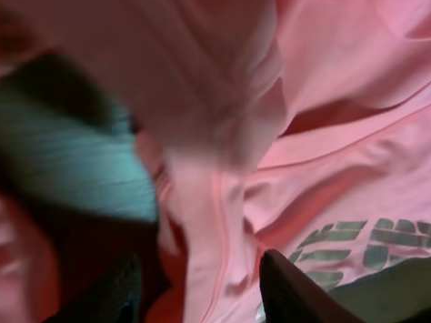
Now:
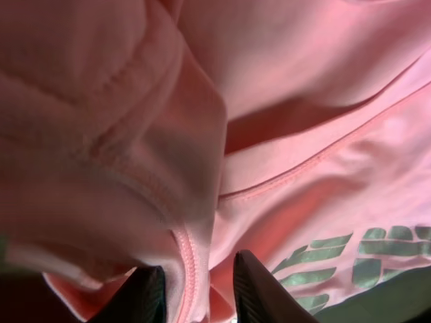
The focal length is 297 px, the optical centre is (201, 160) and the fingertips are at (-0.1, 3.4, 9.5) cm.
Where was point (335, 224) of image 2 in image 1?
[356, 207]
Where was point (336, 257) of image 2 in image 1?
[352, 241]
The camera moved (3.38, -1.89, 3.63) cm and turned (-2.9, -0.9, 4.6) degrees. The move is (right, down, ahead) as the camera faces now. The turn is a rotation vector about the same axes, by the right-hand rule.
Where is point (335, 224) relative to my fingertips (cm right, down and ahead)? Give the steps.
Match in image 1: (356, 207)
Lens distortion: small
Without the rotation = (356, 207) rotated by (2.9, 0.9, -4.6) degrees = (364, 179)
Disparity in y = 179 - 224 = -45 px
Pixels from centre = 179 - 160 = 19 px
Depth = (focal length * move down - pixels from centre * move ahead) / disparity = (297 * (-1.89) - 19 * 3.63) / (-45) = (-561.33 - 68.97) / (-45) = -630.3 / (-45) = 14.0 cm
Right of the camera = (x - centre x) * depth / focal length = (335 - 201) * 14.0 / 297 = 6.3 cm
Down from the camera = (y - centre y) * depth / focal length = (224 - 160) * 14.0 / 297 = 3.0 cm
Offset = (right, down, depth) - fingertips = (6.3, 3.0, 14.0) - (-0.1, 3.4, 9.5) = (6.4, -0.4, 4.5) cm
Between the fingers? no
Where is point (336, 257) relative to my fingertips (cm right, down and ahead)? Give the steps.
Match in image 1: (352, 241)
Lens distortion: small
Without the rotation = (352, 241) rotated by (2.9, 0.9, -4.6) degrees = (362, 213)
Disparity in y = 213 - 257 = -44 px
Pixels from centre = 213 - 160 = 53 px
Depth = (focal length * move down - pixels from centre * move ahead) / disparity = (297 * (-1.89) - 53 * 3.63) / (-44) = (-561.33 - 192.39) / (-44) = -753.72 / (-44) = 17.1 cm
Right of the camera ≈ 7.9 cm
Down from the camera ≈ 5.7 cm
Offset = (right, down, depth) - fingertips = (7.9, 5.7, 17.1) - (-0.1, 3.4, 9.5) = (8.0, 2.3, 7.6) cm
Between the fingers? no
